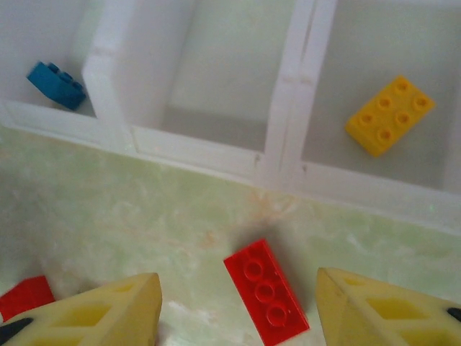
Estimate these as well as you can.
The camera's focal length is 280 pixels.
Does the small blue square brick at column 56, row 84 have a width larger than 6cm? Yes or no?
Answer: No
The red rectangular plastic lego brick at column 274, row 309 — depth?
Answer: 18.6cm
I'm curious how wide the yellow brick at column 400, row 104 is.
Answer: 3.1cm
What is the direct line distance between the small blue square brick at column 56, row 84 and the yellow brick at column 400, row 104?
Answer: 26.7cm
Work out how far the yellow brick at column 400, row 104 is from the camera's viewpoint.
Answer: 18.7cm
